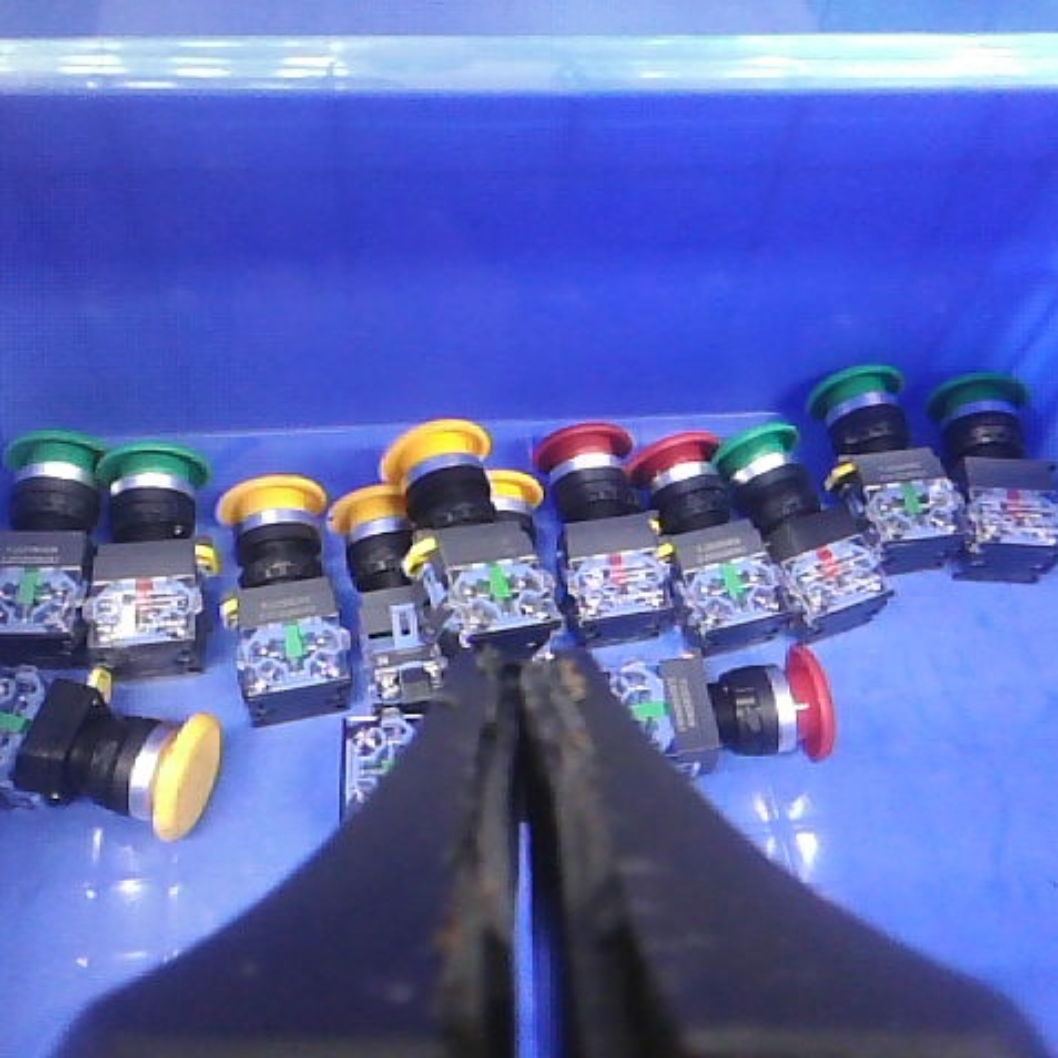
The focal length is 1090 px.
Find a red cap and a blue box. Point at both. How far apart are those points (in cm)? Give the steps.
Red cap: pixel (808, 679), depth ~ 35.6 cm
Blue box: pixel (256, 271), depth ~ 35.3 cm
Difference in the image plane ~ 22.2 cm
Depth difference = 35.6 - 35.3 = 0.3 cm
Distance = sqrt(difference in the image plane**2 + depth difference**2) = sqrt(22.2**2 + 0.3**2) = 22.2 cm
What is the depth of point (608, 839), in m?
0.076
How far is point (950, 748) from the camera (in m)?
0.376
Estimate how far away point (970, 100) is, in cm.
33.3
